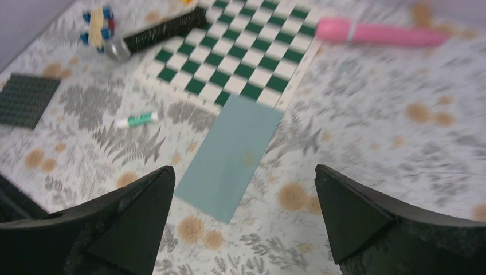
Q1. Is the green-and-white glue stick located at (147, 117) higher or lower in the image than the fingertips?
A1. The green-and-white glue stick located at (147, 117) is higher in the image.

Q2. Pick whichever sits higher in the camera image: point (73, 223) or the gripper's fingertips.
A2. The gripper's fingertips are higher in the camera image.

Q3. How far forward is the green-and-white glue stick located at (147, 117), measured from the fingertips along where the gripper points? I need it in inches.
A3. The green-and-white glue stick located at (147, 117) is 10.3 in ahead.

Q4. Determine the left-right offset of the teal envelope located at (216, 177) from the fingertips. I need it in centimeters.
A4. I'd say 4.8 cm left.

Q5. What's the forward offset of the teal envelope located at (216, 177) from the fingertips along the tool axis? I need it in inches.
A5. Close to 5.6 in.

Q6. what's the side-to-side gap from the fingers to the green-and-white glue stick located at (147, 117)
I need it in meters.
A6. About 0.191 m left.

